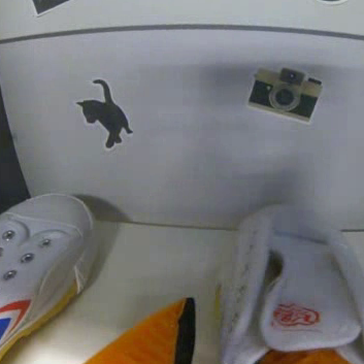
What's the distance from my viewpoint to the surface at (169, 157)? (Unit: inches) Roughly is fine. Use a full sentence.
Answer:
The surface at (169, 157) sits 9 in from the camera.
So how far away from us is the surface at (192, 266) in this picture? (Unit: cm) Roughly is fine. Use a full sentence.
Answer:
From the viewpoint of this photo, the surface at (192, 266) is 21 cm away.
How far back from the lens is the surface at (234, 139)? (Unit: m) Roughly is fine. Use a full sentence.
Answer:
The camera sees the surface at (234, 139) at a depth of 0.21 m.
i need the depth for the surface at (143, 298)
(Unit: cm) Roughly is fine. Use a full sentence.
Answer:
Seen from the camera, the surface at (143, 298) lies at a depth of 19 cm.
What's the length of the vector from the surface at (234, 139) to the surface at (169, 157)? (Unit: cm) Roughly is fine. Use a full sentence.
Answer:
Measured point to point, the surface at (234, 139) and the surface at (169, 157) are 5 cm apart.
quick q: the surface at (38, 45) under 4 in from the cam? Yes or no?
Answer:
no
